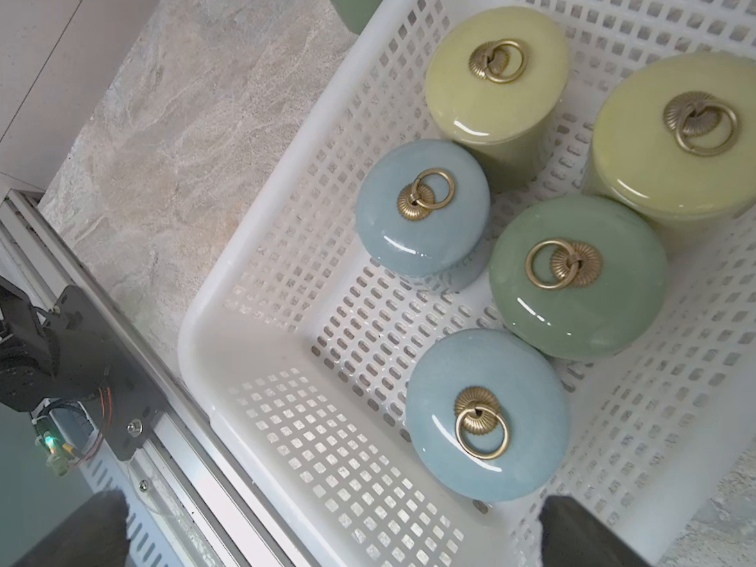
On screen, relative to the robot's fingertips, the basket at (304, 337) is higher.
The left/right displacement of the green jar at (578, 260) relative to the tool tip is 4.7 inches to the right.
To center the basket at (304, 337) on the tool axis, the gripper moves 1.1 inches to the left and 5.4 inches down.
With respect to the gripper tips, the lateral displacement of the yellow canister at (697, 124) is 6.7 inches to the right.
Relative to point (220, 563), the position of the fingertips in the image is higher.
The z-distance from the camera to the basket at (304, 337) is 15.0 inches.
